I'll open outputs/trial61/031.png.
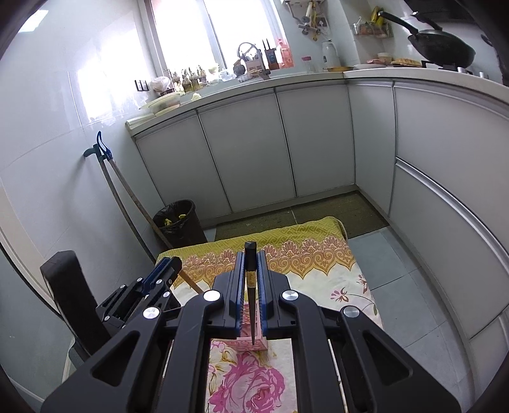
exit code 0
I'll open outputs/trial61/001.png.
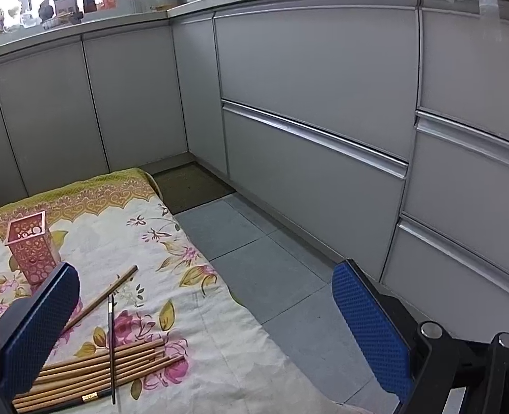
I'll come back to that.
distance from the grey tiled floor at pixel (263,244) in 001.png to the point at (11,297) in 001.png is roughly 77.2 cm
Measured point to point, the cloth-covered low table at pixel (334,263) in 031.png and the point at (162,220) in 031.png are 91.3 cm apart.
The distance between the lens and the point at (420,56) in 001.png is 45.2 cm.
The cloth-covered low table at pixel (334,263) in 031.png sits 45.2 cm from the camera.
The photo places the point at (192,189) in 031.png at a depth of 110.9 cm.
